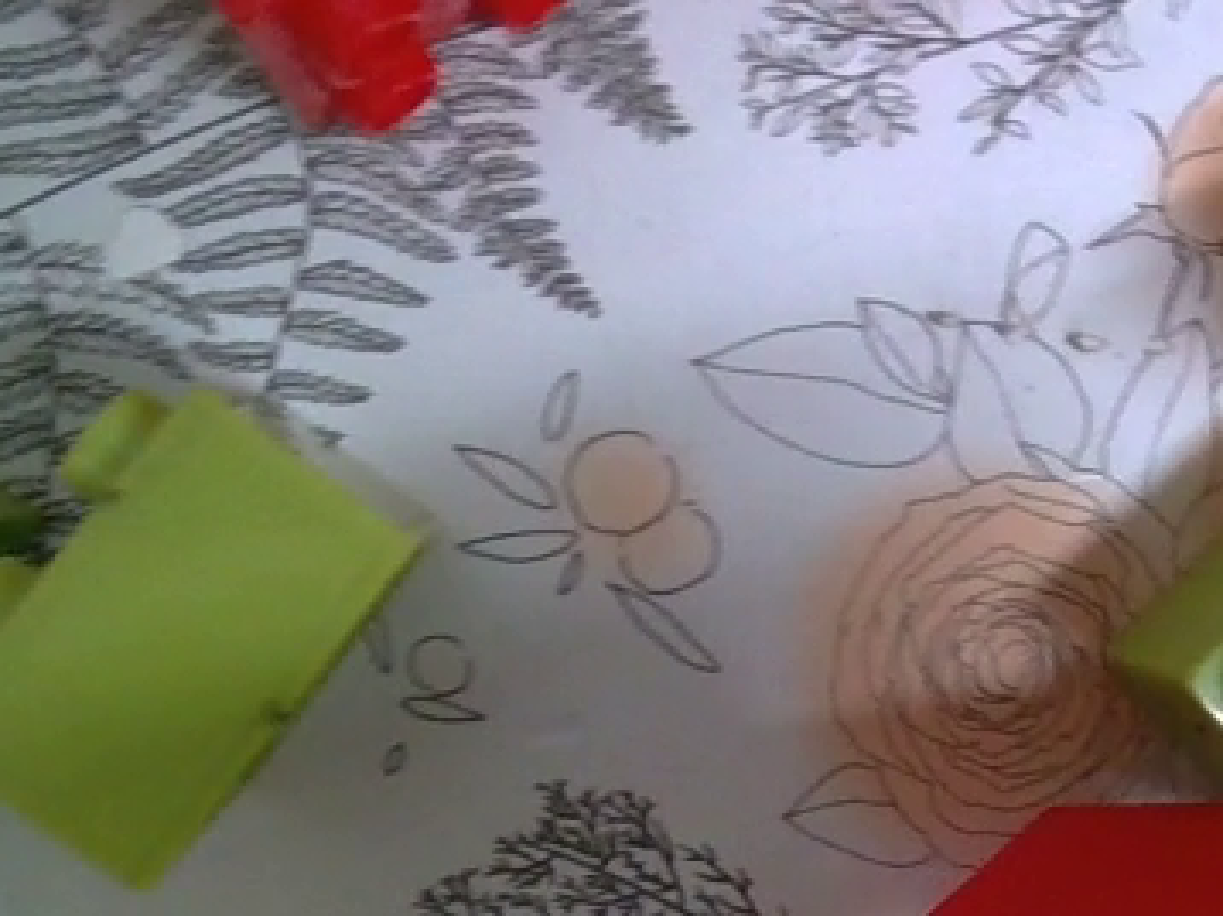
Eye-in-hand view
Input: With the gripper opened to 40 mm, will the lime green lego at x=134, y=671 fit between the fingers? Answer yes or no.
Output: yes
Input: Along its longest axis, how long is the lime green lego at x=134, y=671?
Output: 31 mm
